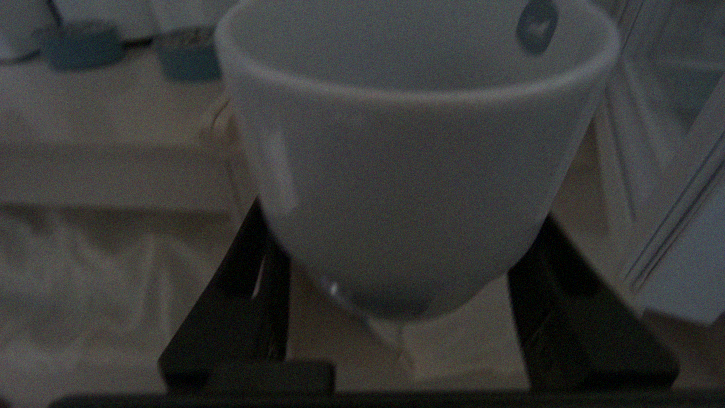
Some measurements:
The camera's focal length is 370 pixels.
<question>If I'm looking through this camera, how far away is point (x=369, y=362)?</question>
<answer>27.9 inches</answer>
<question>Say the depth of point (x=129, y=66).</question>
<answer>23.6 inches</answer>
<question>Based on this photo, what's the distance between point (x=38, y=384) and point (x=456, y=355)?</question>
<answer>38.6 inches</answer>
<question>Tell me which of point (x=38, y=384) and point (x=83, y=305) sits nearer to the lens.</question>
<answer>point (x=83, y=305)</answer>
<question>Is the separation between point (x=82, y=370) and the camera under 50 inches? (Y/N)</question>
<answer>Y</answer>
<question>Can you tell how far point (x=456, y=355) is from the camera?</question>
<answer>26.7 inches</answer>
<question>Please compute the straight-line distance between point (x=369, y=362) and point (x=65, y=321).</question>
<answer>25.2 inches</answer>
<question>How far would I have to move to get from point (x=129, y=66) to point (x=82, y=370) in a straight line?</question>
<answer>26.1 inches</answer>
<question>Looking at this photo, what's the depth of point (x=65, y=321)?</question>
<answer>30.0 inches</answer>
